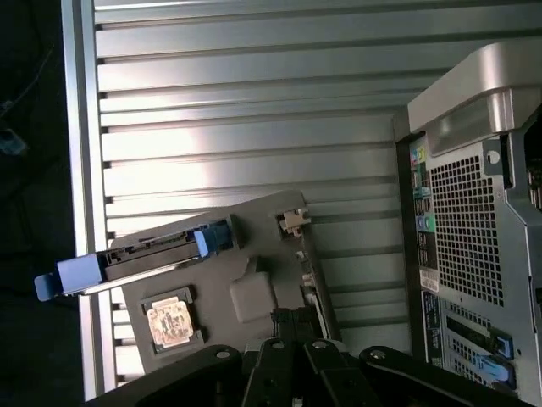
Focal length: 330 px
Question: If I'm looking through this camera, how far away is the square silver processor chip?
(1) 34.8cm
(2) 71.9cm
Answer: (1)

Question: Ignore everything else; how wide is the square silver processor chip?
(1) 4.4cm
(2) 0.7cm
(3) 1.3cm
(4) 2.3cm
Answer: (1)

